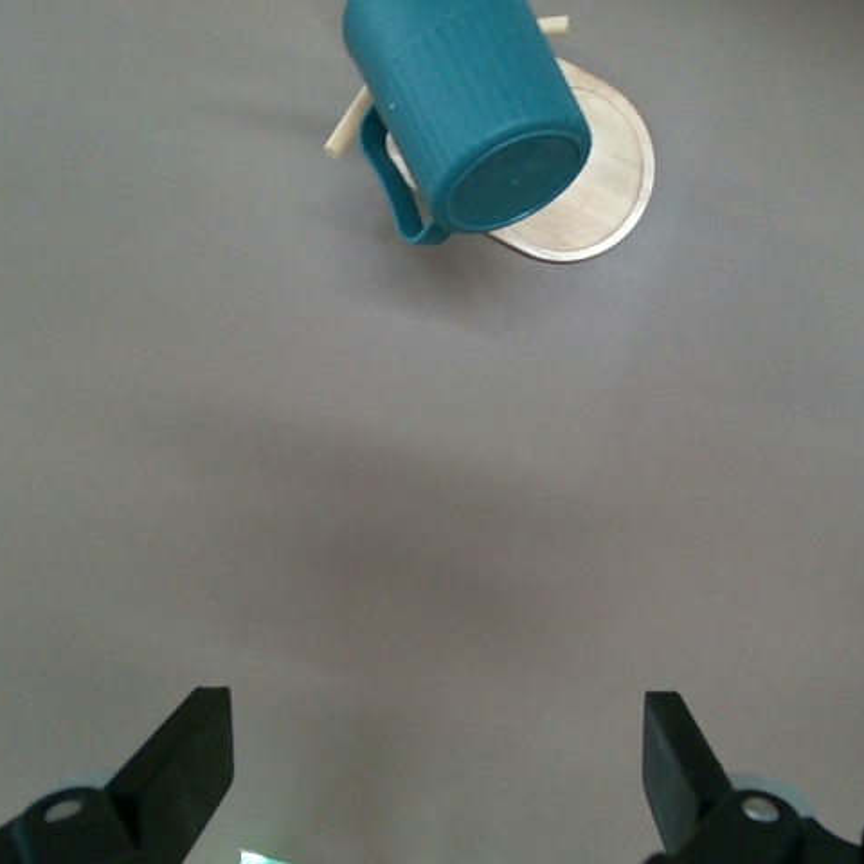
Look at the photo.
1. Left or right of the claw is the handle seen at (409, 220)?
left
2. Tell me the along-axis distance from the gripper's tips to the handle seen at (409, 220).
24.4 centimeters
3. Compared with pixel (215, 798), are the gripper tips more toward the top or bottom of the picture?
top
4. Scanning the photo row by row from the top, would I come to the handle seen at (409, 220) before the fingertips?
yes
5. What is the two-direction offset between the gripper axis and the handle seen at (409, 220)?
left by 3.2 centimeters; up by 16.5 centimeters
